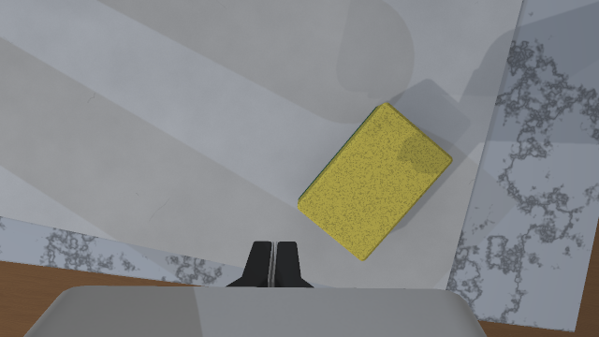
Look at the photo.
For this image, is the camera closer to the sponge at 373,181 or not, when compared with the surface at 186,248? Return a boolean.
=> true
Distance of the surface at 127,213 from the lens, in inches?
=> 9.3 inches
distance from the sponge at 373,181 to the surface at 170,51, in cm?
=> 16.7 centimeters
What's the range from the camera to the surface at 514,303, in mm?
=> 239 millimeters
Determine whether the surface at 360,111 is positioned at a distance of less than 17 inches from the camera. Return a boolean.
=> true
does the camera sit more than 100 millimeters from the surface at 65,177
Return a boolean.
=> true
